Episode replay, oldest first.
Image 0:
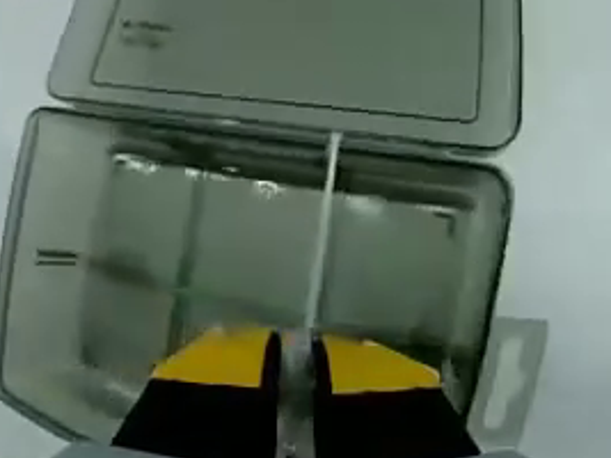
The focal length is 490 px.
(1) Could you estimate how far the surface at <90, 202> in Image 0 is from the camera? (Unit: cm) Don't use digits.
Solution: Nineteen centimetres.
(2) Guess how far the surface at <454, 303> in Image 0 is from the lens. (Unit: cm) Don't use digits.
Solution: Sixteen centimetres.
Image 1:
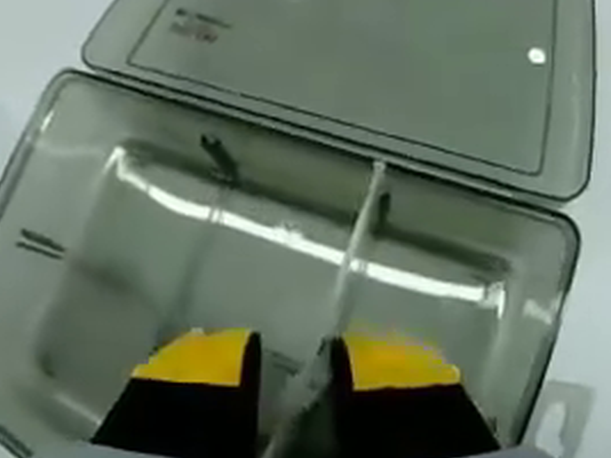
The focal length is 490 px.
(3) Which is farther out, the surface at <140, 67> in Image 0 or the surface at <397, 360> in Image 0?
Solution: The surface at <140, 67> in Image 0.
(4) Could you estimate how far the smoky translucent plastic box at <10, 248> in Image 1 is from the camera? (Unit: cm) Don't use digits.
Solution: Fourteen centimetres.
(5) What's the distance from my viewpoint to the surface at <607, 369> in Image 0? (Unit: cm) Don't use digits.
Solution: Fifteen centimetres.
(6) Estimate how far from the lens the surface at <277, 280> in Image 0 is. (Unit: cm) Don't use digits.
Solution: Eighteen centimetres.
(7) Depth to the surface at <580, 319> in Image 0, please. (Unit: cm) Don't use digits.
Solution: Fifteen centimetres.
